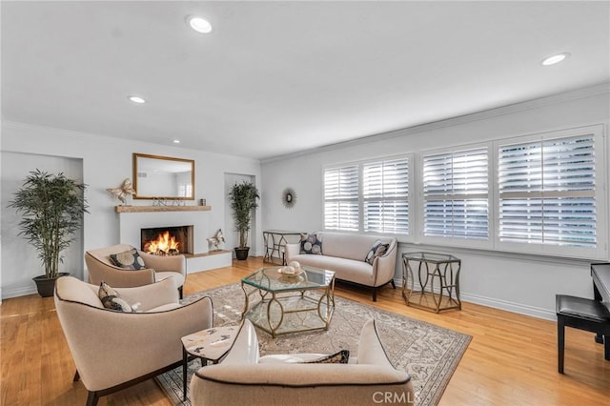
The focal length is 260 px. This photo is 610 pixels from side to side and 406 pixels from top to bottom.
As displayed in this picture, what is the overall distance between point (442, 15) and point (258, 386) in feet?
7.30

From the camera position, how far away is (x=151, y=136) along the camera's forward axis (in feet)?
14.8

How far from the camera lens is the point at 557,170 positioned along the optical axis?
9.76ft

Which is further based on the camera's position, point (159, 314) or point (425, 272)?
point (425, 272)

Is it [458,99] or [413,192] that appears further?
[413,192]

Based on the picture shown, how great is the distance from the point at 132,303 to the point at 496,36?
3610mm

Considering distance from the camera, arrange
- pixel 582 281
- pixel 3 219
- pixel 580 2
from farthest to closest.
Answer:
pixel 3 219, pixel 582 281, pixel 580 2

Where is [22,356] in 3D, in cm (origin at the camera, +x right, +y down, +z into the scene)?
(-253, 138, 233)

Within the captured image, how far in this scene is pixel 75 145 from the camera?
4.22m

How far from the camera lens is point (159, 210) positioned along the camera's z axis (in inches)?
197

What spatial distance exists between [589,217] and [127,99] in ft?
17.2

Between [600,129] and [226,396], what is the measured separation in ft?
13.5

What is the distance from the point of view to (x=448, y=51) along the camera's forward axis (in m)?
2.08

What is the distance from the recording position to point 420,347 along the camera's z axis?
2.46m

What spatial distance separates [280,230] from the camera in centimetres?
648

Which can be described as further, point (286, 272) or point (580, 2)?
point (286, 272)

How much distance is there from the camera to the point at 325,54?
2096mm

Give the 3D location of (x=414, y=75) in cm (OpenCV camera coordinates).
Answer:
(103, -120, 246)

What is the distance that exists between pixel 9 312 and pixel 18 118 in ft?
8.34

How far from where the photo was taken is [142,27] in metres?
1.75

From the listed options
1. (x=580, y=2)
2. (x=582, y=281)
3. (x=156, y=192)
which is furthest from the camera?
(x=156, y=192)

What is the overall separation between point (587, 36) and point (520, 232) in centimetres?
214

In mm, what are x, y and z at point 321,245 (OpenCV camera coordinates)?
(319, 811, 4992)
